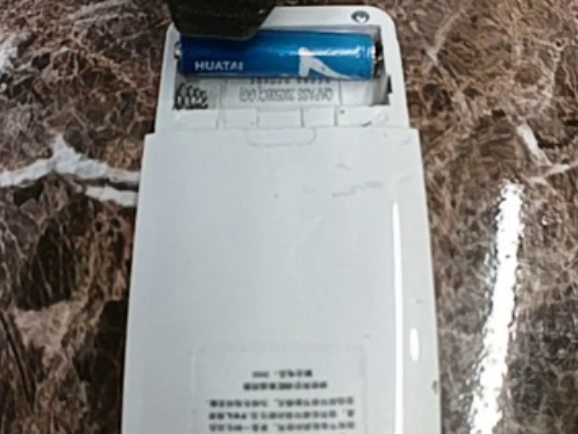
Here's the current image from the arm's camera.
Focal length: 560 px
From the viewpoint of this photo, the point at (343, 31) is 12.1 centimeters away.
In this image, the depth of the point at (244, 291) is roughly 9.6 centimeters.
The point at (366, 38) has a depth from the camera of 11.8 centimeters.
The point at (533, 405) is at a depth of 10.2 centimeters.
